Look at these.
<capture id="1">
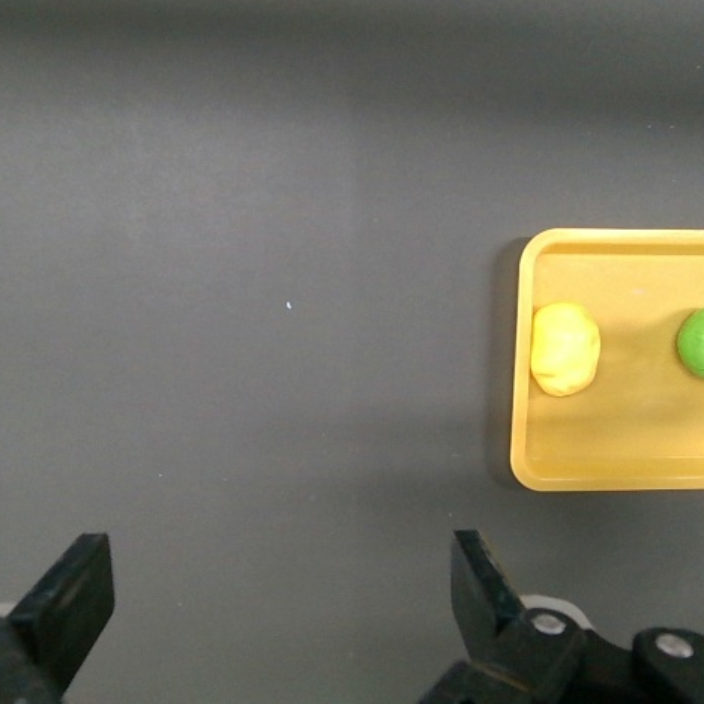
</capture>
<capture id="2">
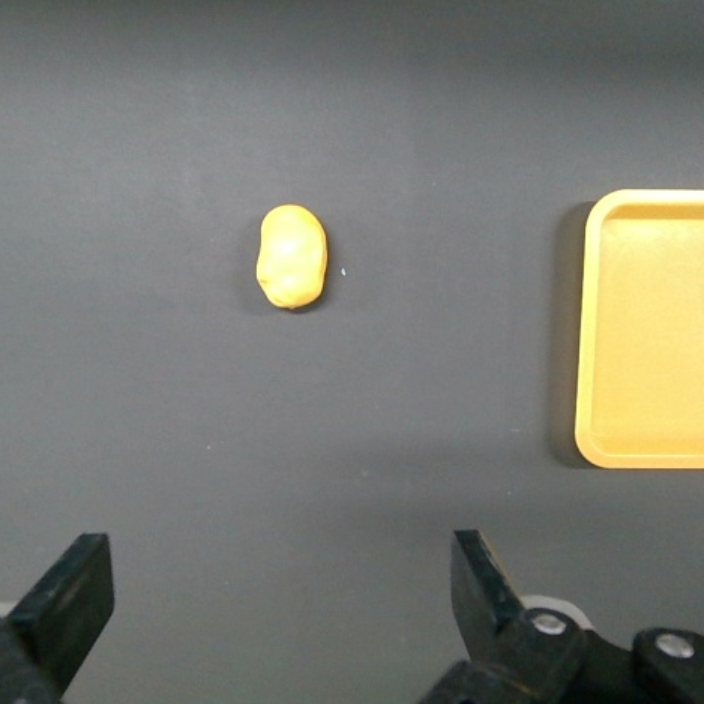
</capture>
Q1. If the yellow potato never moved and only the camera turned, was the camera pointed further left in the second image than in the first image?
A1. no

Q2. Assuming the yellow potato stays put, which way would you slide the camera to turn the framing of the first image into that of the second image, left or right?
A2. right

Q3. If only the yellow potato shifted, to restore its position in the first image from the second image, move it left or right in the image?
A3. right

